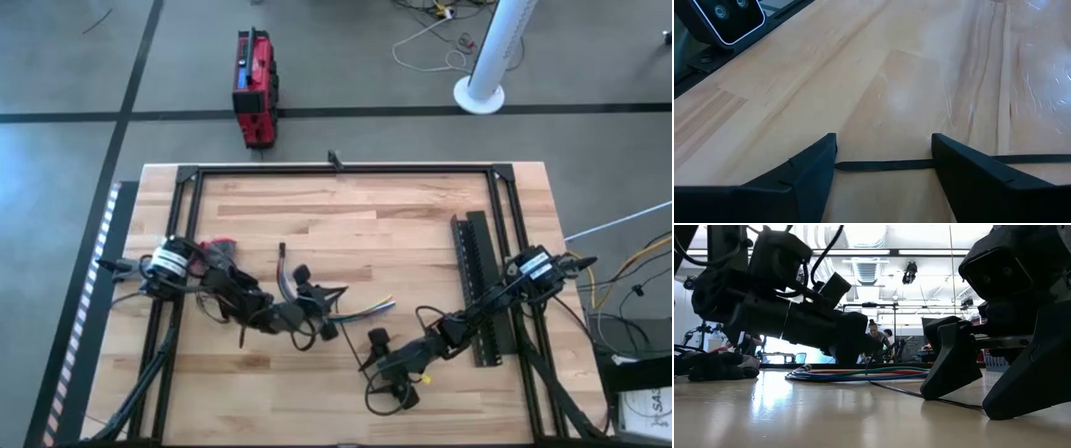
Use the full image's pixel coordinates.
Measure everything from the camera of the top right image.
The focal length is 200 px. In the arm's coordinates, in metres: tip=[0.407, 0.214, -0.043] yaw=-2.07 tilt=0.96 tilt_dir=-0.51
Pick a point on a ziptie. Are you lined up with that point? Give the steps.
Ziptie: at (885, 165)
Going straight down, the gripper lands at: (894, 144)
Gap right in the picture ≈ -0.005 m
Gap up in the picture ≈ -0.012 m
Picture right, in the arm's axes = (cos(yaw), sin(yaw)) = (cos(-2.07), sin(-2.07)) = (-0.479, -0.878)
Picture up, in the arm's axes = (-sin(yaw), cos(yaw)) = (0.878, -0.479)
Move = gap right * picture right + gap up * picture up = -0.005 * (-0.479, -0.878) + (-0.012) * (0.878, -0.479) = (-0.008, 0.010) m
Target = tip + move = (0.407, 0.214) + (-0.008, 0.010) = (0.399, 0.224) m
Distance to move = sqrt((-0.008)^2 + 0.010^2) = 0.013 m
Lined up (within 0.02 m)? 0.013 < 0.02, so yes
